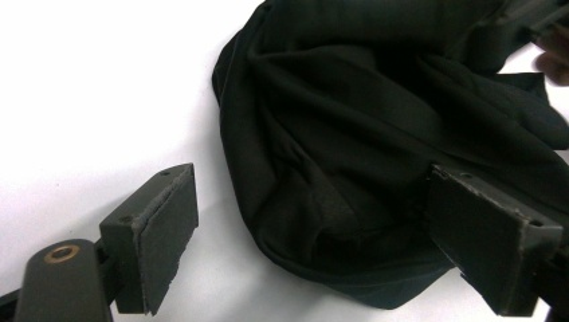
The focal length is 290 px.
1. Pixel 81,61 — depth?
14 centimeters
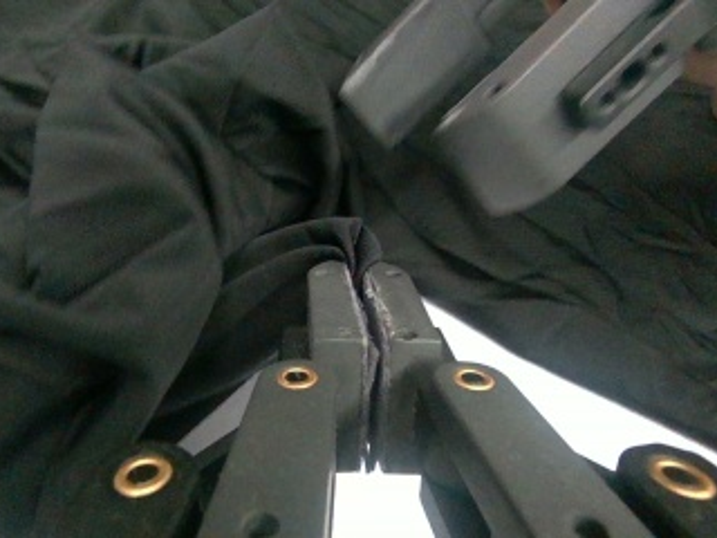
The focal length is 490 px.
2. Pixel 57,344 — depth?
11 centimeters
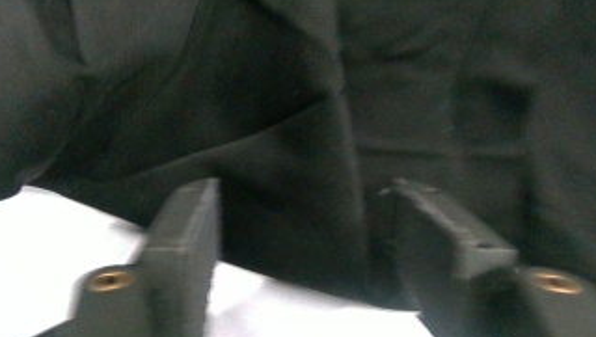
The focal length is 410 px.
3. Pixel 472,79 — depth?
17 centimeters
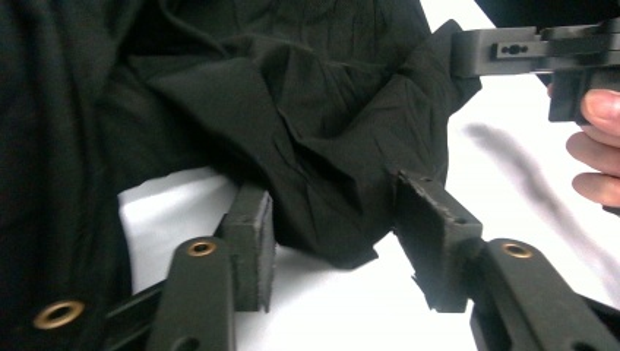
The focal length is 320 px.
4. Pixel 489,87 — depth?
29 centimeters
